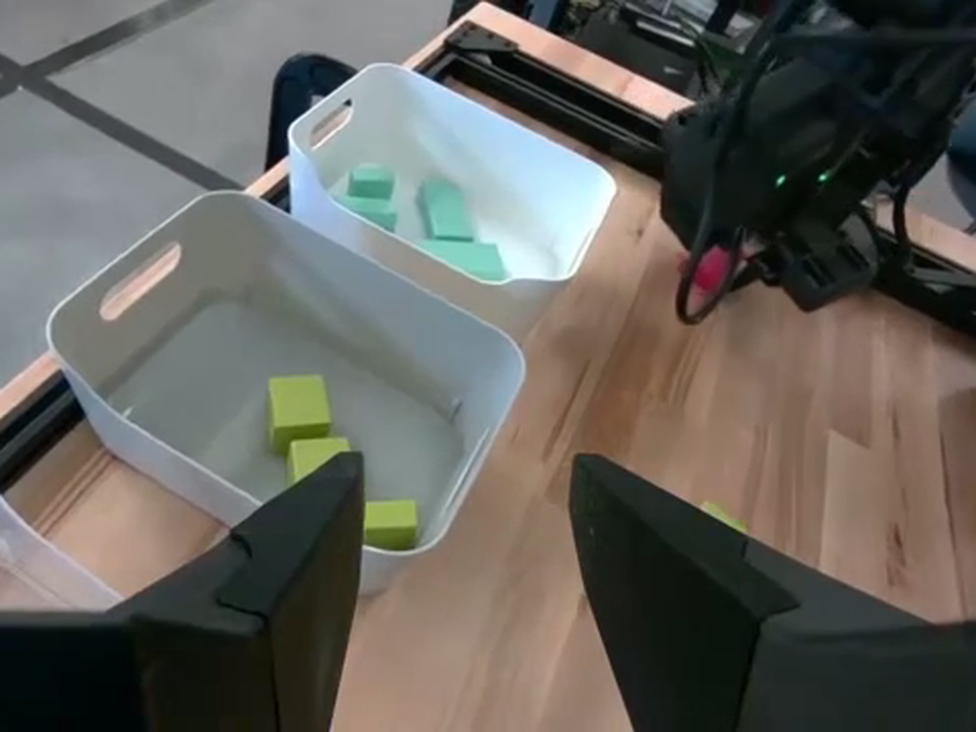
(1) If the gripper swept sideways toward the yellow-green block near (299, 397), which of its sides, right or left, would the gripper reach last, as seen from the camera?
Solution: left
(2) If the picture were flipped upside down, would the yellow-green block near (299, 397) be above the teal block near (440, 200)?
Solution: yes
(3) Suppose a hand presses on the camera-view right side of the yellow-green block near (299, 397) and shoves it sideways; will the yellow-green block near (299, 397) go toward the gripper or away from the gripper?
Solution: away from the gripper
